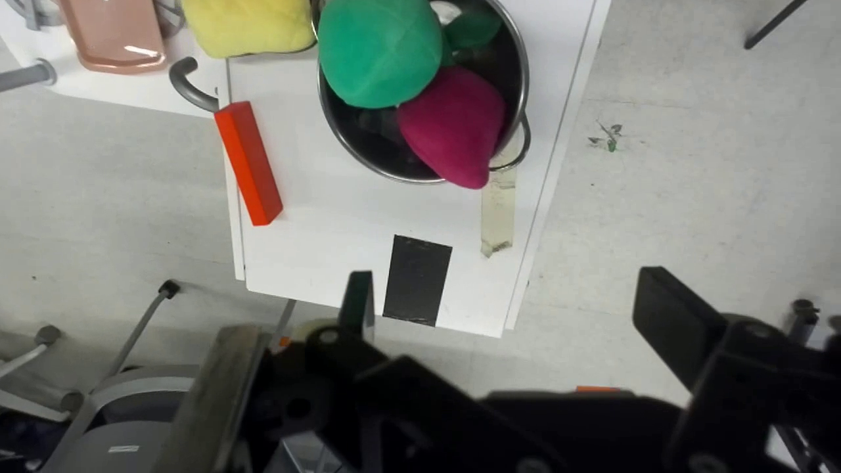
(1) Does the red-orange block have a width larger than 1 centimetre?
Solution: yes
(2) How long is the red-orange block, as best you can tell?
Solution: Looks like 9.1 centimetres.
(3) Who is nearer to the camera, the green plush toy or the dark pink plush?
Solution: That would be the green plush toy.
(4) What's the depth of the red-orange block in this frame?
Solution: 35.1 centimetres from the camera.
(5) Camera distance of the white counter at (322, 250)?
Solution: It's about 40.9 centimetres away.
(6) How far apart, point to point, are the white counter and the dark pink plush at (453, 122)?
Solution: roughly 19.3 centimetres
